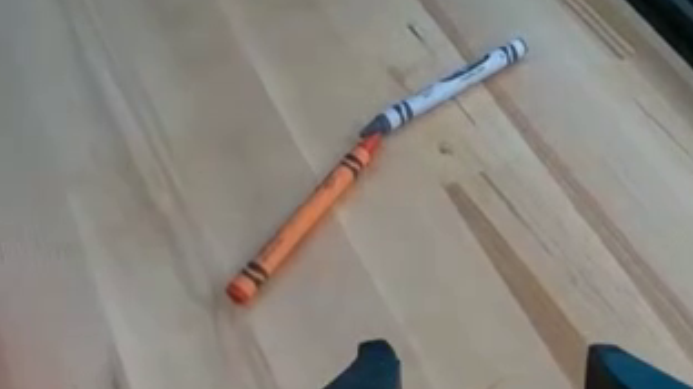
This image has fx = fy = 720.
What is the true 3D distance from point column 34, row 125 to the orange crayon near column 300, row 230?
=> 127 mm.
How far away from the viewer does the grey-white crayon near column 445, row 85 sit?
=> 320 mm.
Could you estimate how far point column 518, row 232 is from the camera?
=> 277 mm.
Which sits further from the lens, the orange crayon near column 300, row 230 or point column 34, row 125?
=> Point column 34, row 125.
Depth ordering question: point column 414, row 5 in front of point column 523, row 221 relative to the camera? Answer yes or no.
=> No.
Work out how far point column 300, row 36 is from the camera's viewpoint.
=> 348 mm.
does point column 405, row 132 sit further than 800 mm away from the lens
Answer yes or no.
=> No.
